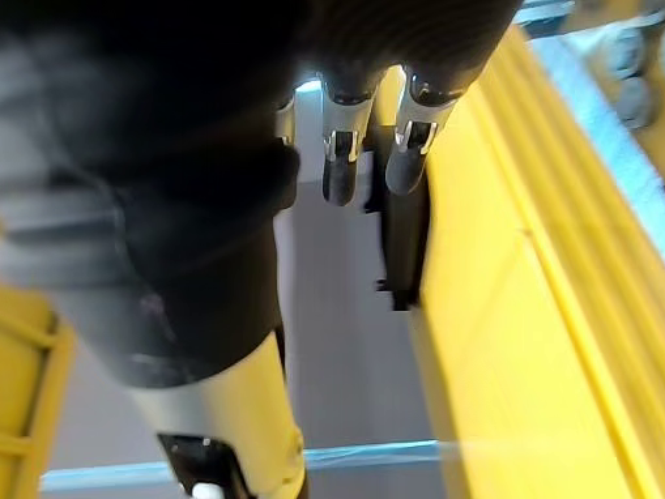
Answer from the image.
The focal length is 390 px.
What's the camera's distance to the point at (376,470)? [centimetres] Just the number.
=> 80.4
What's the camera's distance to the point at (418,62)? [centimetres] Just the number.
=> 8.5
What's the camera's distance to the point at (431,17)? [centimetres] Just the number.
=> 7.2
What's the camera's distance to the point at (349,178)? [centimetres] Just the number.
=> 17.7
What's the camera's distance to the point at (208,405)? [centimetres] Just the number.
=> 9.7
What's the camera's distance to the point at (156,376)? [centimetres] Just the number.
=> 8.9
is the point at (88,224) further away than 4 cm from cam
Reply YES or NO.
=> YES
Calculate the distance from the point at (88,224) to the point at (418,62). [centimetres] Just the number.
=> 7.1
